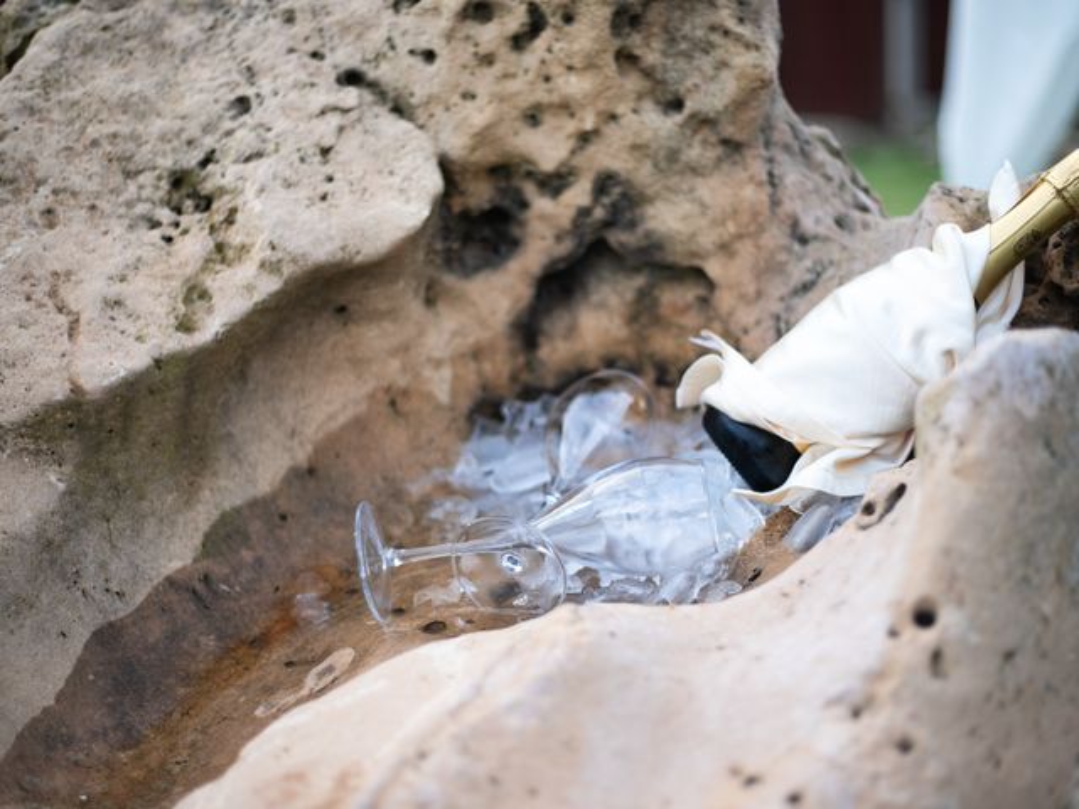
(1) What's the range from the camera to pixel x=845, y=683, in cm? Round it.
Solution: 82
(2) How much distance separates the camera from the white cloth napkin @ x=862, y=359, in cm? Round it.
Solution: 101
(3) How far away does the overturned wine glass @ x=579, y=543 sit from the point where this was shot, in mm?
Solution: 1050
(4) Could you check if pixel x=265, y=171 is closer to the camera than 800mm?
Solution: No.
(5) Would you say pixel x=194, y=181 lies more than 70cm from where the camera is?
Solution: Yes.
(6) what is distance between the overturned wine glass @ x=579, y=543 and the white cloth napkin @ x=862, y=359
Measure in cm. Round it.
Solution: 18
